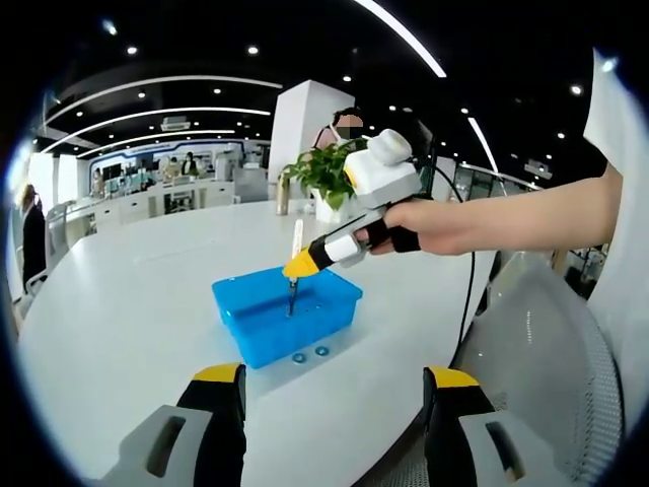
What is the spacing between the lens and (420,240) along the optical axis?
230 mm

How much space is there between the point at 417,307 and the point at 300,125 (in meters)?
3.015

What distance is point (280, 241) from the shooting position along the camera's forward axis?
0.565 meters

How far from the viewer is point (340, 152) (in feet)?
2.231

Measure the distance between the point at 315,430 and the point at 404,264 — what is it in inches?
17.38

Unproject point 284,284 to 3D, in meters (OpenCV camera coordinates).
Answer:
(-0.082, 0.032, 0.322)

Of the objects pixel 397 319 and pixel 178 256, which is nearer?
pixel 397 319

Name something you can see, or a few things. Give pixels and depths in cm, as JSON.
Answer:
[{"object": "tweezers", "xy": [292, 293], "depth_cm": 26.8}]

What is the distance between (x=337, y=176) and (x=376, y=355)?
1.914ft

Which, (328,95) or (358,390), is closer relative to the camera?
(358,390)

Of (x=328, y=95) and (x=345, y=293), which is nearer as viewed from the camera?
(x=345, y=293)

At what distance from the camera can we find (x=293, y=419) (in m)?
0.155

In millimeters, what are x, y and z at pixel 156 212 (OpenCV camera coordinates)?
(-2719, -774, 2289)

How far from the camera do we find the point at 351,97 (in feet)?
8.634

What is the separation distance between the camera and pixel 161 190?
6.847 feet

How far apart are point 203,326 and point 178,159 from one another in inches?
220.26

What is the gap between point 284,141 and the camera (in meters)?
2.797

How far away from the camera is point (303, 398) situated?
0.587 feet
